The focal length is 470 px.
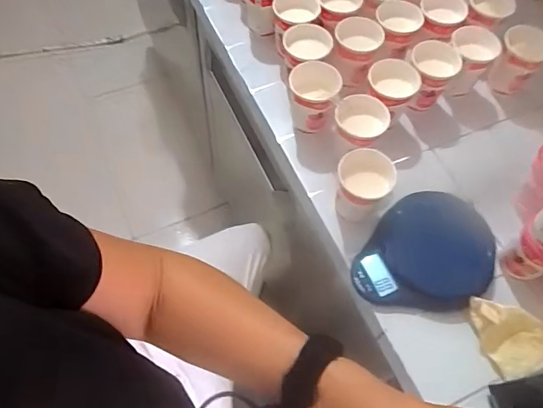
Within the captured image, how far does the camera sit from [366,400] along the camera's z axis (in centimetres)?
32.4

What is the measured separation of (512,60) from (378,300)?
1.315ft

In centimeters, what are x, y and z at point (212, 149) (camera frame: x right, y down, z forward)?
(-22.2, -20.3, 175.3)

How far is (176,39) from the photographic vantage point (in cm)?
176.6

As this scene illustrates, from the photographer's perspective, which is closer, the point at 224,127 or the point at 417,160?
the point at 417,160

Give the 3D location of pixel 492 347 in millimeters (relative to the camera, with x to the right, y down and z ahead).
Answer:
(252, 163, 531)

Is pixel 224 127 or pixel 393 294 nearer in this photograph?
pixel 393 294

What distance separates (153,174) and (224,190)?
11.51 inches

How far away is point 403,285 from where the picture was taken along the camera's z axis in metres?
0.56

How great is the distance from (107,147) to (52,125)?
0.752 ft

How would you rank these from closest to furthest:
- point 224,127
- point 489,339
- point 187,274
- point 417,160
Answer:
point 187,274 → point 489,339 → point 417,160 → point 224,127

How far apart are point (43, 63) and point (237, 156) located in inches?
34.35

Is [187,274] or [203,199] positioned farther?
[203,199]

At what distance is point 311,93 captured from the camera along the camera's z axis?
0.63 meters

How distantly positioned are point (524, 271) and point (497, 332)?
0.08 metres

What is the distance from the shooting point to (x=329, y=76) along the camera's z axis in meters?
0.62

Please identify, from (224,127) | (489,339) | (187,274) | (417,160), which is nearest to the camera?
(187,274)

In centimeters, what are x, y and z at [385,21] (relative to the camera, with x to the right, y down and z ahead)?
(16.5, -26.5, 67.7)

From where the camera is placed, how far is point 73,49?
185.4 cm

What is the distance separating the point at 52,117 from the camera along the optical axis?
1830 mm

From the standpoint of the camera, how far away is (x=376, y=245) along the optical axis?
1.887 ft

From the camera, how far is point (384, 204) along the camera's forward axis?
0.61 m

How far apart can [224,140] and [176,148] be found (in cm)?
21.0
